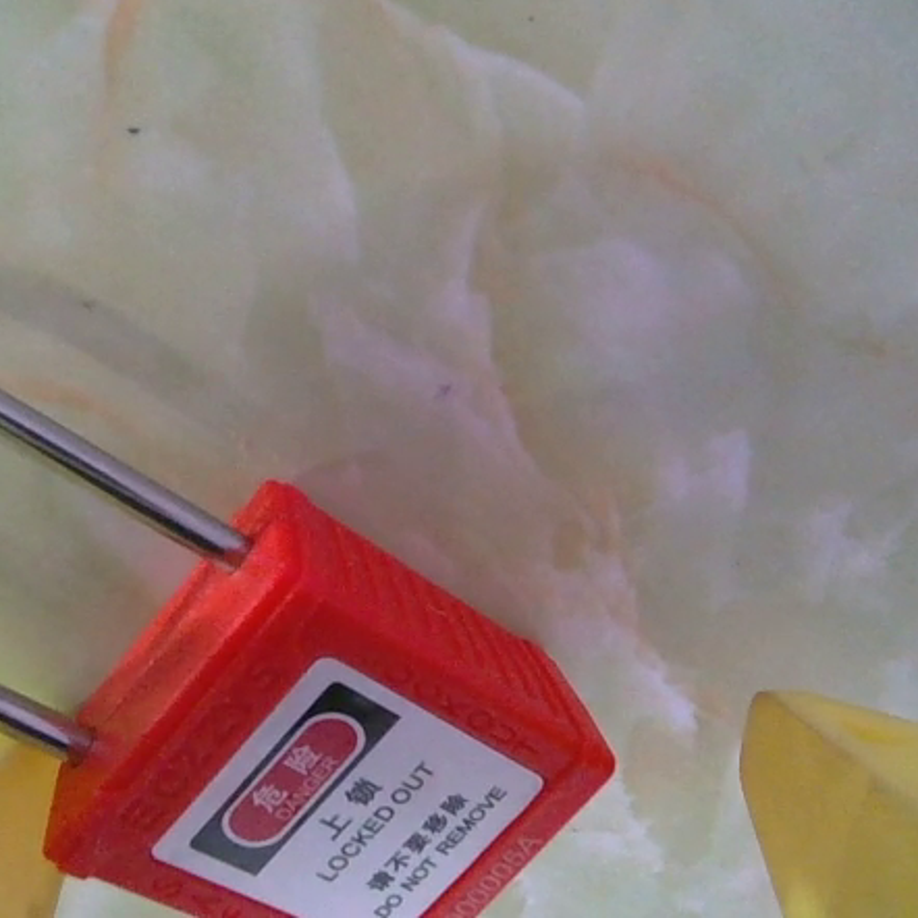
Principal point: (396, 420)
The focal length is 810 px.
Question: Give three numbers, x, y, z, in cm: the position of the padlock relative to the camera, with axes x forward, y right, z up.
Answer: [7.8, -0.7, -3.1]

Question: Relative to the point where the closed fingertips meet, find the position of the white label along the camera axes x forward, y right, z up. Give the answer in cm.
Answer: [-1.1, -0.6, -0.3]

